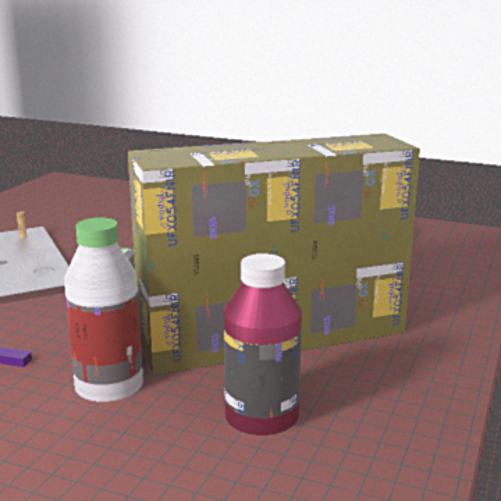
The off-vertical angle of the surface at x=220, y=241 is 0°.
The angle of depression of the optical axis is 21°.
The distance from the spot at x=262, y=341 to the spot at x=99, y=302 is 0.128m.
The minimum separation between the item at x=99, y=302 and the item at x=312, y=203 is 0.009m.
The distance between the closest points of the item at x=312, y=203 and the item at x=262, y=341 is 0.053m.
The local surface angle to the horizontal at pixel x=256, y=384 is 90°.
